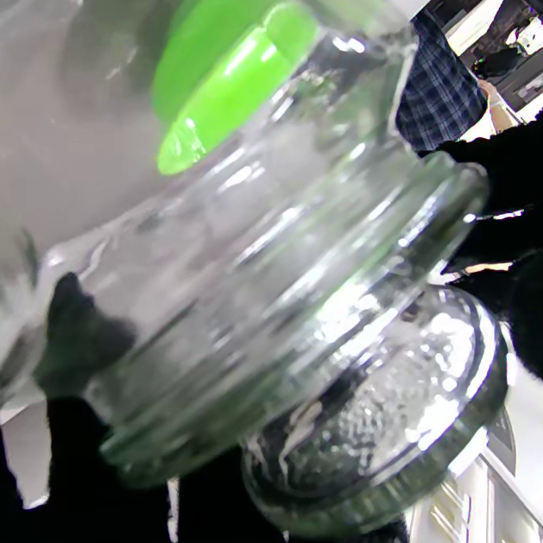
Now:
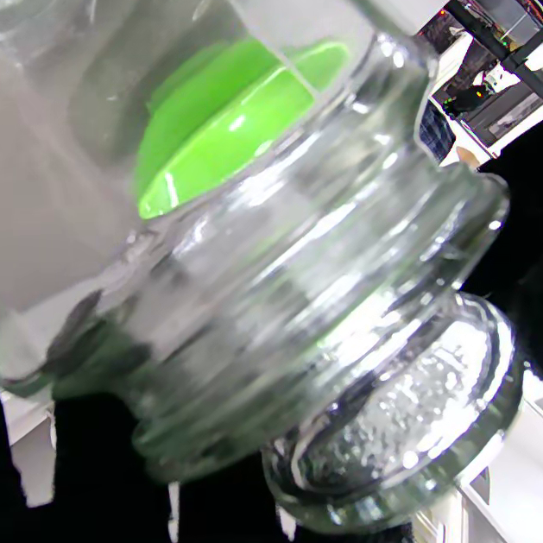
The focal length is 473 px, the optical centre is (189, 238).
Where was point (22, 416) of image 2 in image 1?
hidden
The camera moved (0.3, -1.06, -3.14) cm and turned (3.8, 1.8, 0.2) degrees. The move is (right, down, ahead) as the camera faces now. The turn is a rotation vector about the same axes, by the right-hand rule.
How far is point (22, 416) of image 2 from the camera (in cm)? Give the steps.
Same point in image 1: hidden, so can't triangulate
Estimated depth ~ 43.7 cm
